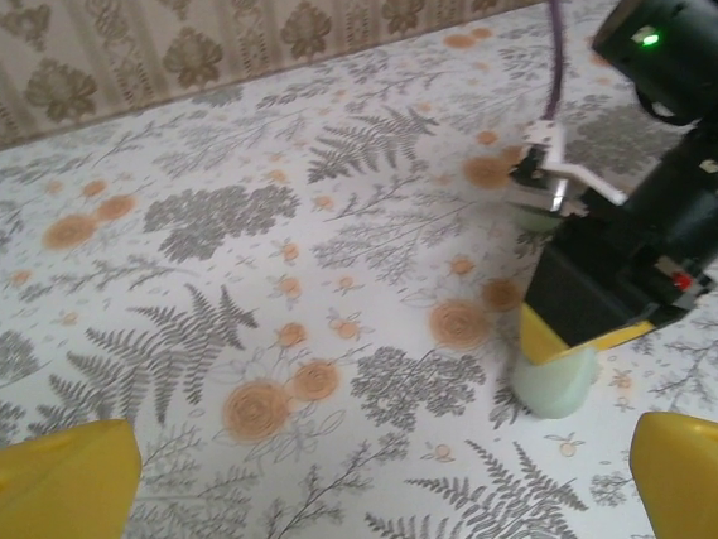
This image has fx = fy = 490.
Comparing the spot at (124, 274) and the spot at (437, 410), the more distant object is the spot at (124, 274).
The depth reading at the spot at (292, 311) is 36 centimetres.
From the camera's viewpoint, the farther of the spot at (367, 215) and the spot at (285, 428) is the spot at (367, 215).
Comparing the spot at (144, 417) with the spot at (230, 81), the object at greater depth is the spot at (230, 81).
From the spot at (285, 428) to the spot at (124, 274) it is 19 centimetres.
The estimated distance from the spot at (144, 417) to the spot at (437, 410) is 18 centimetres.
